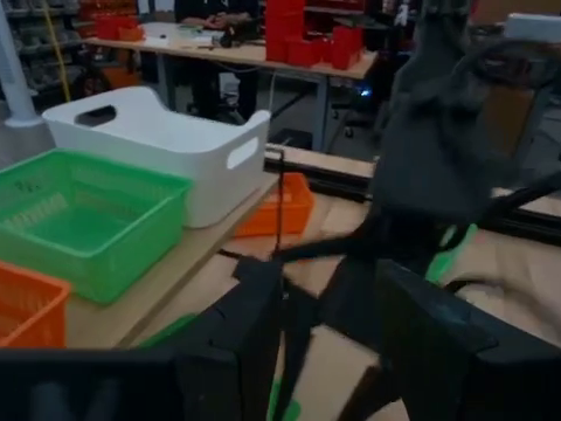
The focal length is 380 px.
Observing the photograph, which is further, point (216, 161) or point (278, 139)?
point (278, 139)

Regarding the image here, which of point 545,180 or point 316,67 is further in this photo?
point 316,67

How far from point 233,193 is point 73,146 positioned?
0.509 ft

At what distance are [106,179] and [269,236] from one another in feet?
0.995

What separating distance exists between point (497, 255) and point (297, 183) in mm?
348

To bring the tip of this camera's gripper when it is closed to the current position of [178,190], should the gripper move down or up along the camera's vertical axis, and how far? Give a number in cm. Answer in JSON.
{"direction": "up", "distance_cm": 3.7}

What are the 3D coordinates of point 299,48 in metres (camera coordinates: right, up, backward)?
(0.113, 0.928, -2.170)

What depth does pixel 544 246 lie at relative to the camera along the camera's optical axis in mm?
616

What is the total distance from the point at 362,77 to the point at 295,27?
1.617ft

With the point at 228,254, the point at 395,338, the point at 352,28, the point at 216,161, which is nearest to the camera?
the point at 395,338

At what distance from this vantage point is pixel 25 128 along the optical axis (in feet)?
11.337

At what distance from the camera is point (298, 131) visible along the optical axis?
319.7cm

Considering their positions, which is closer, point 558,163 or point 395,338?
point 395,338

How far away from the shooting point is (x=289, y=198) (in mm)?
648

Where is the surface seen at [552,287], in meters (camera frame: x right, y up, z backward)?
(0.398, -0.112, -0.528)

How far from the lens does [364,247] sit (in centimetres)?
23.7

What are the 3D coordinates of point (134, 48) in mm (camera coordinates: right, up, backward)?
(-982, 1096, -2612)

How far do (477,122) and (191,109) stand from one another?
3518 millimetres

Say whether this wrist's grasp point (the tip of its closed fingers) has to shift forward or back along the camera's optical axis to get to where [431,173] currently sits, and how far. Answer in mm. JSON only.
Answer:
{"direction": "forward", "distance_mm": 79}

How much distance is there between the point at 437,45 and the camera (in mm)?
284

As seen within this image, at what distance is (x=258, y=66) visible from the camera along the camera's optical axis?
229.0 centimetres

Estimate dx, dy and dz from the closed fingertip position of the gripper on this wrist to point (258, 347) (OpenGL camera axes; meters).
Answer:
(-0.020, -0.006, 0.037)

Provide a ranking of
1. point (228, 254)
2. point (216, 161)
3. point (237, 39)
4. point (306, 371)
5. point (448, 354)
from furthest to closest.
point (237, 39) → point (228, 254) → point (306, 371) → point (216, 161) → point (448, 354)

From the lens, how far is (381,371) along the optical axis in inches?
9.33

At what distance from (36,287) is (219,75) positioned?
3.433 m

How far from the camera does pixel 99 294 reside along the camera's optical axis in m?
0.270

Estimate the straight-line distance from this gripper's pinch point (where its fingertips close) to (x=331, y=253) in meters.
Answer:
0.148
